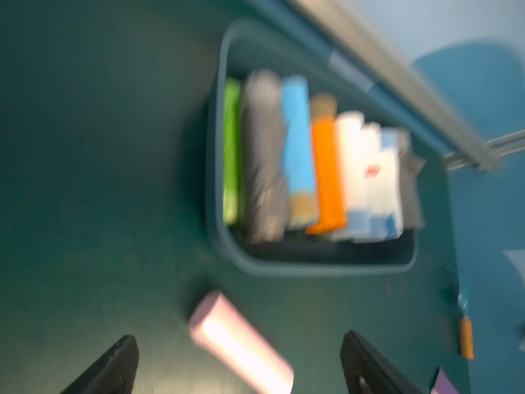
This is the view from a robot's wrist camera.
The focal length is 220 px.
In the camera image, which way does the gripper travel when it goes straight from the orange roll @ <323, 104> over to the pink roll @ <222, 333>: right or left? left
If this photo were flipped top to bottom, would the pink roll @ <222, 333> appear to the right or left of the orange roll @ <323, 104>? left
